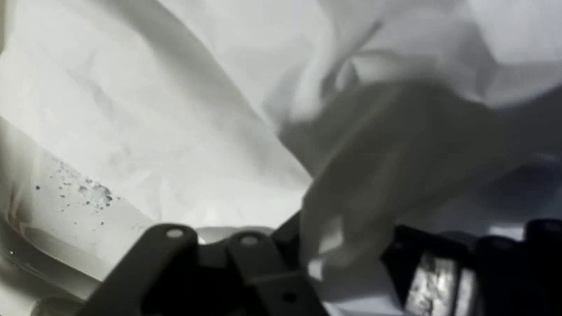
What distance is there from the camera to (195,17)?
0.137 m

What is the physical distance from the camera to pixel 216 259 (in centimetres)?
11.5

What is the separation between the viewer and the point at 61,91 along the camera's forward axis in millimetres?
170

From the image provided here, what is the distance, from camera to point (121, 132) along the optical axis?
17.6 centimetres

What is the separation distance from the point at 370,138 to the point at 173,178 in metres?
0.080

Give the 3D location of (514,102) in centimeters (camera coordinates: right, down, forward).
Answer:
(5.4, -1.3, 12.5)

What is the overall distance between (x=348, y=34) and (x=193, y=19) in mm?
42

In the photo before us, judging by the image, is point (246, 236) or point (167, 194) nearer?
point (246, 236)

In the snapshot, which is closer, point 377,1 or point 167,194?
point 377,1

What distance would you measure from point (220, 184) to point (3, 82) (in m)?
0.089

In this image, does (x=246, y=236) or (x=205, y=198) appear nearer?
(x=246, y=236)

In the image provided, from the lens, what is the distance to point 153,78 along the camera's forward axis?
0.502 ft

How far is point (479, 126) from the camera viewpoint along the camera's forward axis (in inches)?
5.18

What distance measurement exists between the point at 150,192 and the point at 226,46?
0.253ft

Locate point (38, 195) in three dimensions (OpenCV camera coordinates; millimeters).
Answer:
(-115, 18, 235)

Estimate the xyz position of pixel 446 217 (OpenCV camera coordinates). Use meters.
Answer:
(0.046, 0.016, 0.149)

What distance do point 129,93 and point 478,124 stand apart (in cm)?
10.2

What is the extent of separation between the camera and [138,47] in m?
0.148

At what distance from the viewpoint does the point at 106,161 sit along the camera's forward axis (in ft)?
0.614

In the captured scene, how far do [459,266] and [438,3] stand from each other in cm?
5.7

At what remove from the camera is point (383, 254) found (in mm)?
124

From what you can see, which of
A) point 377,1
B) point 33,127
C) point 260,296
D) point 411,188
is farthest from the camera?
point 33,127

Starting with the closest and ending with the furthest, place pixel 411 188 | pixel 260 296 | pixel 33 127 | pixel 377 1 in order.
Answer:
pixel 260 296
pixel 377 1
pixel 411 188
pixel 33 127
